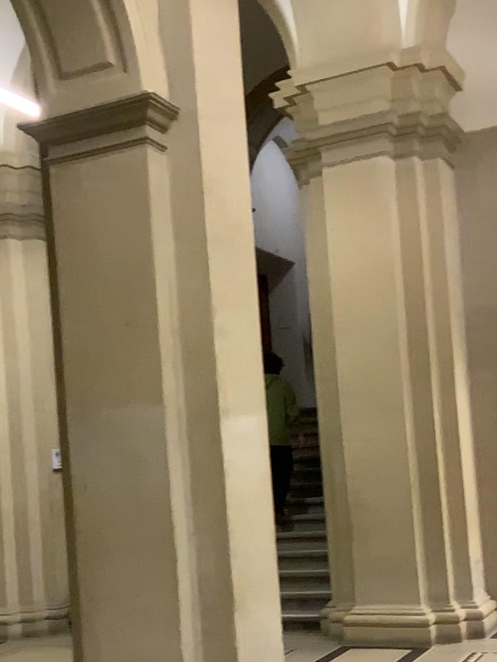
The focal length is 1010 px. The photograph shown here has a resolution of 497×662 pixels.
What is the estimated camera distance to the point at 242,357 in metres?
4.99

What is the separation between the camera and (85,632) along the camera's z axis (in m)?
4.57

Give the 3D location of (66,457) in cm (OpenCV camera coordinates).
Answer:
(-83, 58, 459)

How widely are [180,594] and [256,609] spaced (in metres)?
0.43

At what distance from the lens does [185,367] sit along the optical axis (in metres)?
4.74

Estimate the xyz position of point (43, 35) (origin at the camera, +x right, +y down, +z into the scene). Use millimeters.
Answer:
(-965, -1382, 4861)

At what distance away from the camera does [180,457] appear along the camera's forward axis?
15.3 ft

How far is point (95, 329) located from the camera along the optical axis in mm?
4669

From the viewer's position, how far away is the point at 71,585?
458cm

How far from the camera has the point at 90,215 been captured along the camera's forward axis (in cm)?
474

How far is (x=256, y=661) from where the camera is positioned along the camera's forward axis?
15.3 ft

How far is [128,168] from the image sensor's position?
15.6ft

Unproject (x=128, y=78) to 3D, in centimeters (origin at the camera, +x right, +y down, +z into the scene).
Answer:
(-55, -116, 475)
